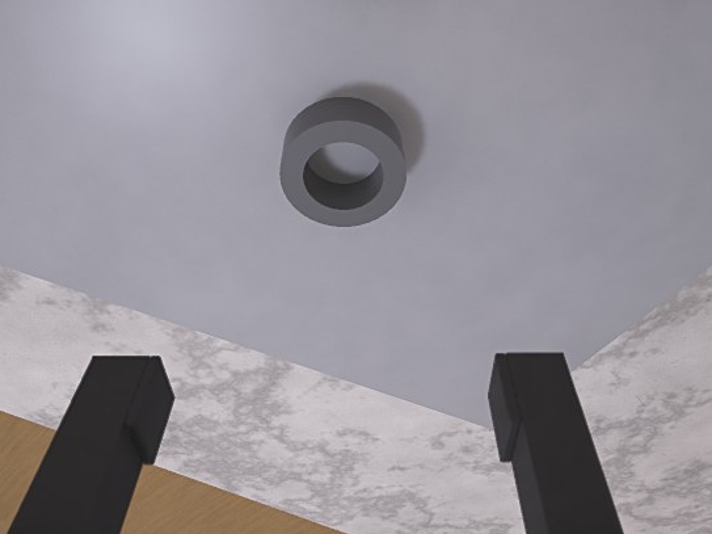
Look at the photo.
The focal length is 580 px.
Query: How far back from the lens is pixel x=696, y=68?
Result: ~8.7 in
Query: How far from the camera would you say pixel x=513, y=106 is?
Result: ~9.1 in
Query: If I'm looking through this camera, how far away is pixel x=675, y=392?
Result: ~14.5 in
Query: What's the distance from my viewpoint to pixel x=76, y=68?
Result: ~8.6 in
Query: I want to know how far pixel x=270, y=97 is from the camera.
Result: ~9.0 in
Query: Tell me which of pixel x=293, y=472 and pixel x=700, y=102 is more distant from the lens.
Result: Pixel x=293, y=472
